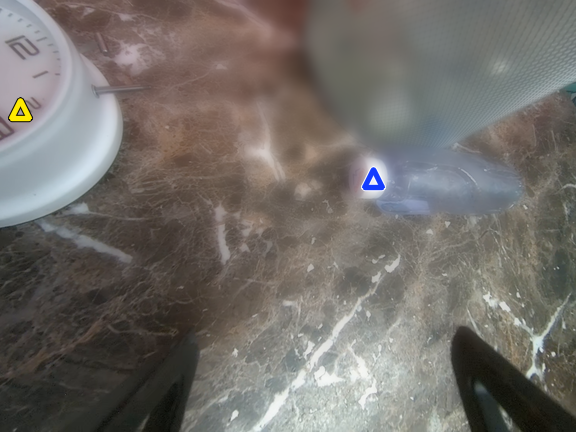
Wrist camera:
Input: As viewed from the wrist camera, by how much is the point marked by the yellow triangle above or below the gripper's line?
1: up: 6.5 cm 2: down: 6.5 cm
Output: 1
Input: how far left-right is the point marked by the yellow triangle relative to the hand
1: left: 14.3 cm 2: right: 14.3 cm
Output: 1
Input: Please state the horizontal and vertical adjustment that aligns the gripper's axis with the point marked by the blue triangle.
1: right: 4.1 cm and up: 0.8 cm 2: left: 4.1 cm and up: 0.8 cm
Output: 1
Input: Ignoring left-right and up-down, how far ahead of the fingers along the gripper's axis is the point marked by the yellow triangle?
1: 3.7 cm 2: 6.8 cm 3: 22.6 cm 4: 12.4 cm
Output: 2
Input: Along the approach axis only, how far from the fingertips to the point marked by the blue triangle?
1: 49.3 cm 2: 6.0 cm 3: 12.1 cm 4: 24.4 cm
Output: 3
